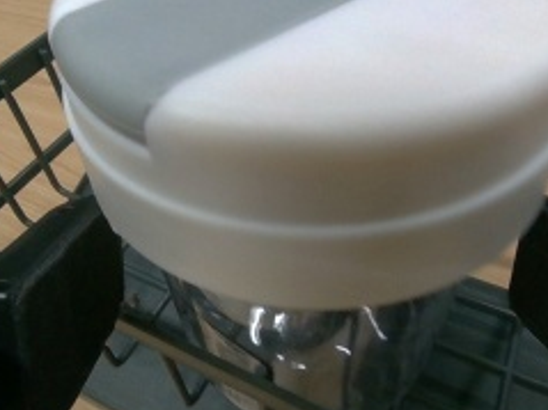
I'd like the distance from the camera to the spot at 79,175. (in millimeters)
about 277mm

I'd like the distance from the camera to the spot at 166,49. (in millimeters)
about 65mm

I'd like the distance from the camera to the spot at 35,195. (in millimeters)
about 267mm

